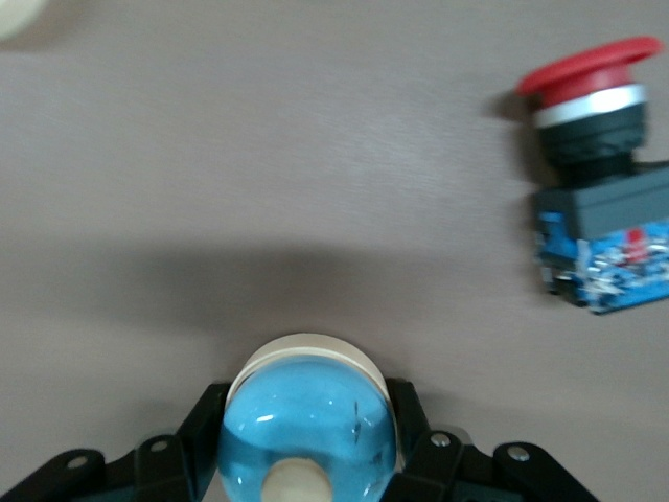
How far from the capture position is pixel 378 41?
142 millimetres

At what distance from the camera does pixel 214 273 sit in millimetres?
152

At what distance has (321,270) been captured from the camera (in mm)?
151

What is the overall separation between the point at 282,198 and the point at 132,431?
0.110 meters

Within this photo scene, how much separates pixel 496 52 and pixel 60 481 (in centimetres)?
18.2

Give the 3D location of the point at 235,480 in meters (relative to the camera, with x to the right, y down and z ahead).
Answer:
(-0.030, 0.067, 0.118)

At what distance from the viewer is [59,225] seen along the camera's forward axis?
0.494ft

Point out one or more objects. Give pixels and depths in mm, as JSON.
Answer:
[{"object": "blue bell", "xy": [308, 429], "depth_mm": 114}]

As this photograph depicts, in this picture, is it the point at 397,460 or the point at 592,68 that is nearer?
the point at 592,68

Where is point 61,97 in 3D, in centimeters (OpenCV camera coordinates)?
(-10.0, -5.6, 14.6)

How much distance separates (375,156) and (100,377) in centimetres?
13.5

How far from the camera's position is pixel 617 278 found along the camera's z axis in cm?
12.3

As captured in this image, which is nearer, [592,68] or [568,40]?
[592,68]

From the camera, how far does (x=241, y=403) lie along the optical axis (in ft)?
0.397

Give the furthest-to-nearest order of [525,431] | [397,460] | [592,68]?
[525,431] > [397,460] > [592,68]

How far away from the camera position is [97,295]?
15.3 centimetres

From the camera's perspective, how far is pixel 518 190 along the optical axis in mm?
147

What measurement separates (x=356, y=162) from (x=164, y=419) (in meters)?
0.124
